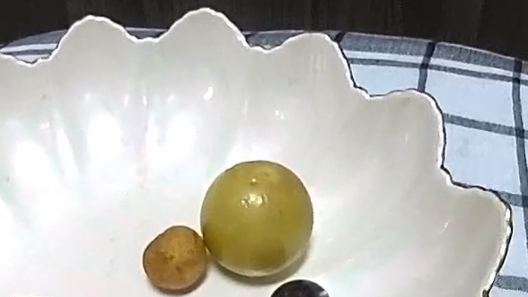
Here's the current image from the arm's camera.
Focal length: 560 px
**If the robot grabbed at the view's centre and missed the small tan fruit at pixel (173, 259), on which side of the small tan fruit at pixel (173, 259) did that attempt land, left or right? Format: JSON**
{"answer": "right"}

**After trading the spots of the small tan fruit at pixel (173, 259) and the yellow-green round fruit at pixel (256, 218), which way would the small tan fruit at pixel (173, 259) have moved in the picture, left or right? Format: JSON**
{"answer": "right"}

**Should a planner that only sees the left half of the picture be able to grasp the white scalloped bowl at pixel (66, 159)? Format: JSON**
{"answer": "yes"}

